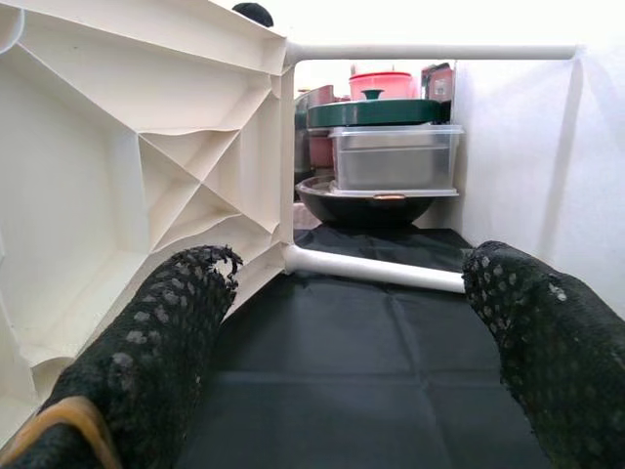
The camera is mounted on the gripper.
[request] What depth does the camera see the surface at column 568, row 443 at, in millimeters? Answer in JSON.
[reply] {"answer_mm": 67}
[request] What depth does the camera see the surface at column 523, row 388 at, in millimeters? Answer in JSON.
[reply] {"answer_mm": 80}
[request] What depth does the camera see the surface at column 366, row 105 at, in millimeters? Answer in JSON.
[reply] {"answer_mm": 890}
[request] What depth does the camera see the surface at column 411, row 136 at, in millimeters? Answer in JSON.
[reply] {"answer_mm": 869}
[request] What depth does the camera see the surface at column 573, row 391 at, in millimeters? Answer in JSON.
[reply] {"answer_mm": 66}
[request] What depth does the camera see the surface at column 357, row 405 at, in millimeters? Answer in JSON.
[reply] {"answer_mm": 353}
